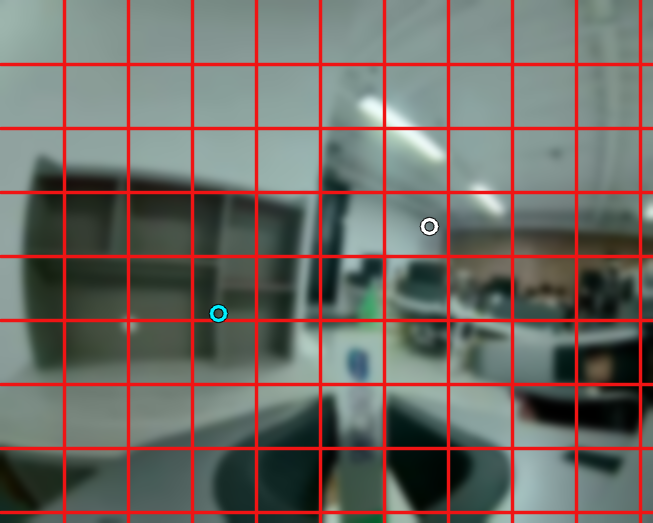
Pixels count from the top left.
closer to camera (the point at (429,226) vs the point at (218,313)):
the point at (218,313)
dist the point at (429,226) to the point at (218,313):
212 inches
